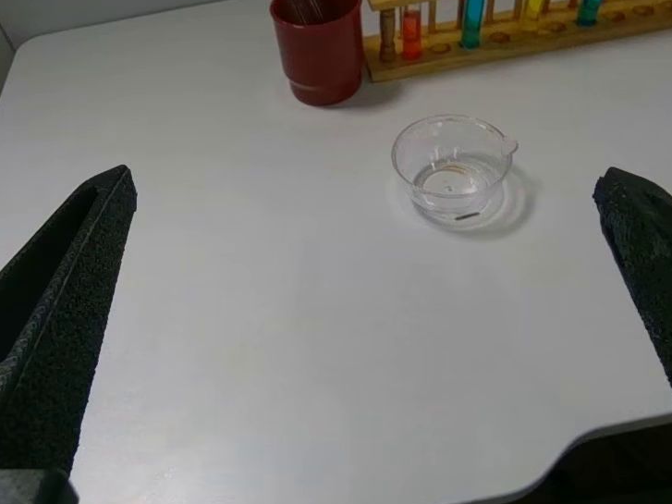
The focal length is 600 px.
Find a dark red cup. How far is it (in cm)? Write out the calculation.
Location: (321, 50)
Opposite edges: (280, 52), (360, 33)
Apparent size = sqrt((360 - 280)**2 + (52 - 33)**2) = 82 px
Actual size ~ 7.1 cm
Distance = focal length * actual size / apparent size = 600 * 7.1 / 82 = 52.0 cm
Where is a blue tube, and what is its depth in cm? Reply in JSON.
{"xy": [473, 10], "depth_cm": 54.4}
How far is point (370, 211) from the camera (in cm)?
46.2
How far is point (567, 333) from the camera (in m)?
0.374
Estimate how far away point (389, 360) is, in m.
0.377
